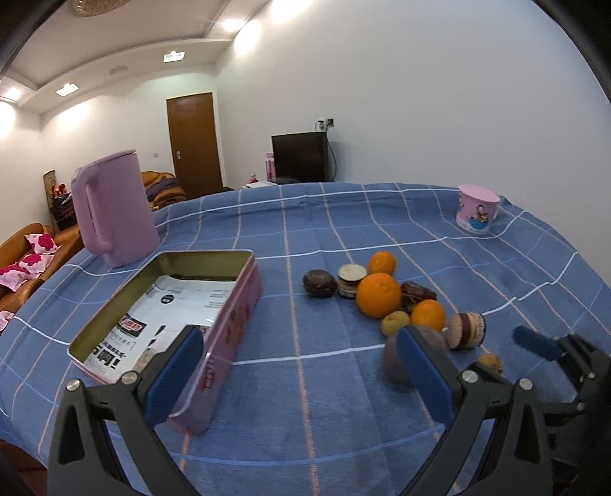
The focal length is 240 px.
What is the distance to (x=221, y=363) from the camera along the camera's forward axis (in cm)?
16.6

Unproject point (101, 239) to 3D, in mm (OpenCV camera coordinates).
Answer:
(-364, -39, 314)

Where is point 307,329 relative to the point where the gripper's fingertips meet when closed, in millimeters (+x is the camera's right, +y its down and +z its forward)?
(9, 31, 85)

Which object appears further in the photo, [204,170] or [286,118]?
[204,170]

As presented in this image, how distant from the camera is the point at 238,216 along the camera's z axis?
0.459 metres

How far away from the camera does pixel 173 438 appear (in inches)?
4.55

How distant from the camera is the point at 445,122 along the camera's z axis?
854mm

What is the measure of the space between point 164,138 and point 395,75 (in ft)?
12.491

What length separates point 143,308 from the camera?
0.792 feet

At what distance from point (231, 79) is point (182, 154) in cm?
159.1

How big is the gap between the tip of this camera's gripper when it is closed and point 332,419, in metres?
0.080

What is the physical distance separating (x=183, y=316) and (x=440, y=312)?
26.8 centimetres

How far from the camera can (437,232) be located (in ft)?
1.275

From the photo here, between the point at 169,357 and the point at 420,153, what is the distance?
1.380m

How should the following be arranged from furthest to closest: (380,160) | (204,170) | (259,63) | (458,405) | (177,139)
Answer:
(204,170)
(177,139)
(259,63)
(380,160)
(458,405)

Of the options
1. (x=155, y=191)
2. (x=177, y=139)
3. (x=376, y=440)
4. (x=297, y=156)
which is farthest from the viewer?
(x=177, y=139)

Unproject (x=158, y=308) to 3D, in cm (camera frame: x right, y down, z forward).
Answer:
(-17.4, 5.9, 24.8)

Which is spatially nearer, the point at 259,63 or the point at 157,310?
the point at 157,310

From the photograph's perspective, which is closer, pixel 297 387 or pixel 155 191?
pixel 297 387

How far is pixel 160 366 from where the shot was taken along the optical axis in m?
0.070

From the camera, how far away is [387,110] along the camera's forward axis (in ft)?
3.652

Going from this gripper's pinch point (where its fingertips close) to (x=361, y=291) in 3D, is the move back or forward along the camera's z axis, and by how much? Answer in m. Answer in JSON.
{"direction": "forward", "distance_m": 0.087}

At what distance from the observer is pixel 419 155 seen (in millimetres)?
1075

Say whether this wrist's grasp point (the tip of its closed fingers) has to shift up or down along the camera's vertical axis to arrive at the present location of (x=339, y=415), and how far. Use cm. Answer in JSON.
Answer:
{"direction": "down", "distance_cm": 7.5}

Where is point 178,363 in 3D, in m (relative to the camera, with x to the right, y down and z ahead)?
(-0.049, 0.042, 0.079)

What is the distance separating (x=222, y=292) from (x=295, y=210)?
0.247 m

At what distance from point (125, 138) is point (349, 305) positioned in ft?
14.510
